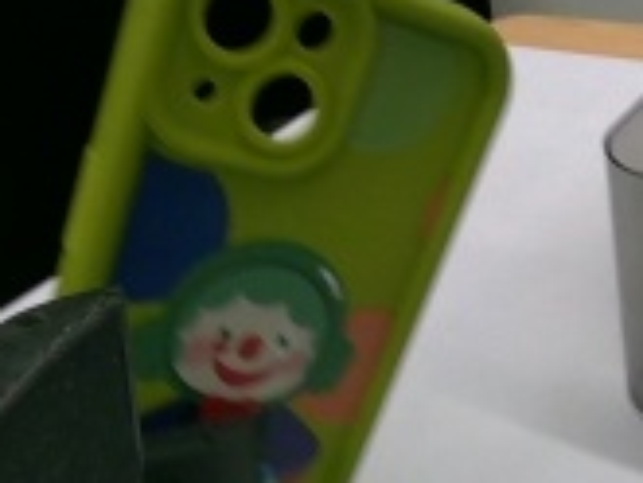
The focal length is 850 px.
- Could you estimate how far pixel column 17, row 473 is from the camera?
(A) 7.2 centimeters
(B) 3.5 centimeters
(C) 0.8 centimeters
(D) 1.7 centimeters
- A
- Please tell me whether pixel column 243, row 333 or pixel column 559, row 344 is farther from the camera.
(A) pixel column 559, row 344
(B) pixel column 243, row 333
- A
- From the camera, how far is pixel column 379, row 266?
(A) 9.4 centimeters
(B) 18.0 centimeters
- B
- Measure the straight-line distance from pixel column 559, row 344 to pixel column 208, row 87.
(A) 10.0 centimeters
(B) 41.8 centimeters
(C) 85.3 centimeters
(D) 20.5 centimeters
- D
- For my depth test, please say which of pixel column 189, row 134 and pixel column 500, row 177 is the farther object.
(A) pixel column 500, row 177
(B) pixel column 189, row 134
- A
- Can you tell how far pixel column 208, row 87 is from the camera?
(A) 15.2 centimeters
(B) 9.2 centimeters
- A
